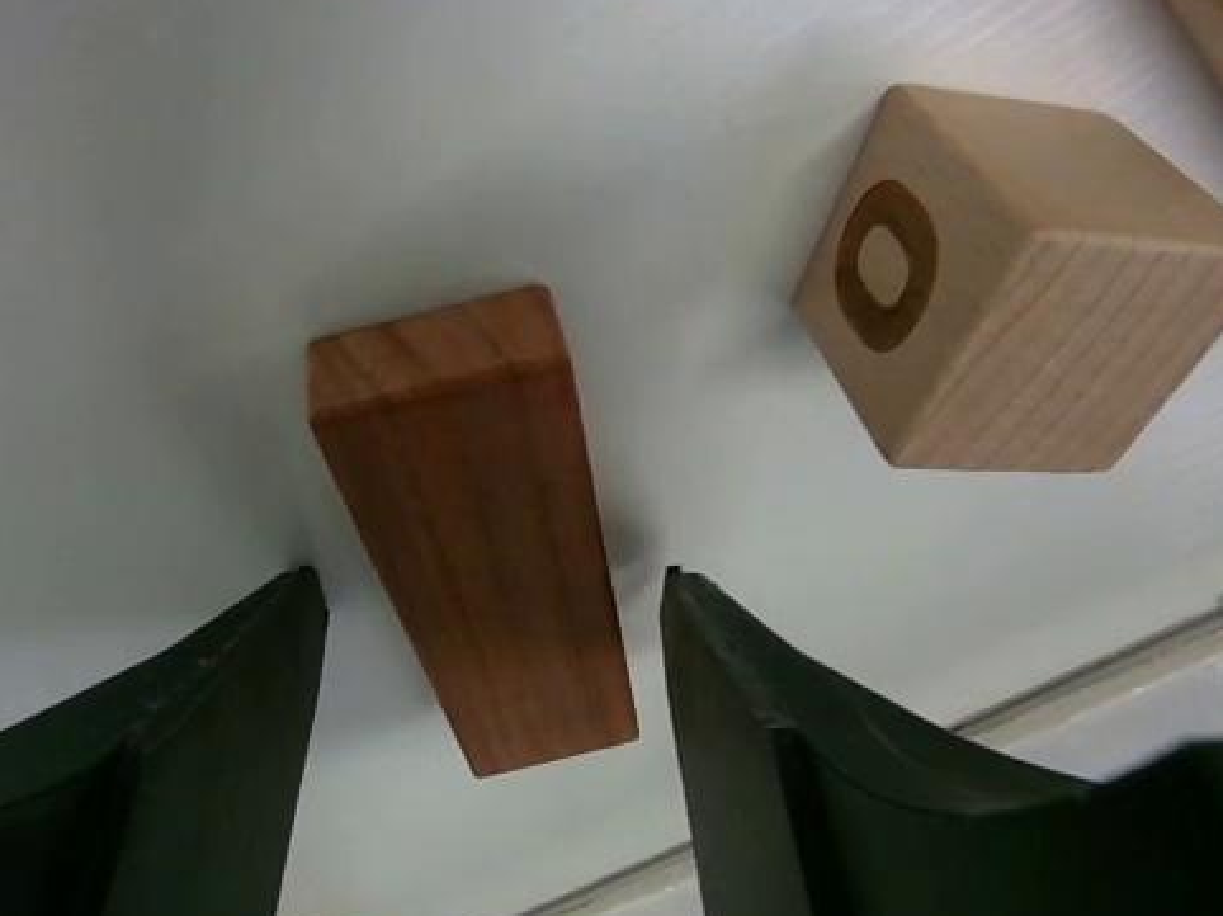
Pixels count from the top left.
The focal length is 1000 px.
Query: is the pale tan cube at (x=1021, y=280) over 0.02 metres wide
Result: Yes.
